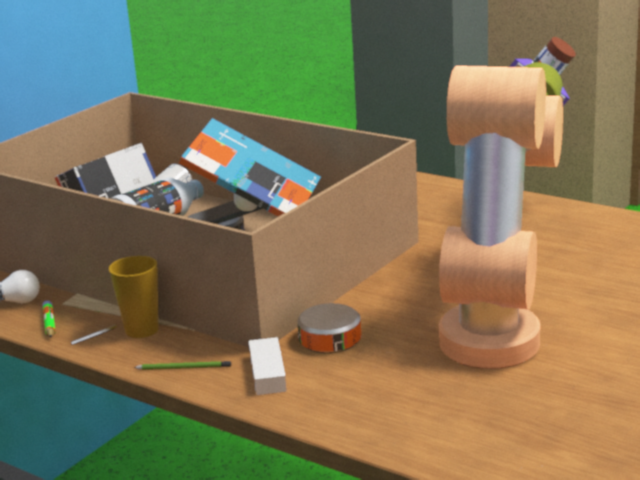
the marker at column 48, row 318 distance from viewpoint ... 1.69 metres
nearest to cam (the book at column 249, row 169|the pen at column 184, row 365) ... the pen
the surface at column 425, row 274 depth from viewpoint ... 1.77 metres
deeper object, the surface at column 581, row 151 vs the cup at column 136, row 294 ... the surface at column 581, row 151
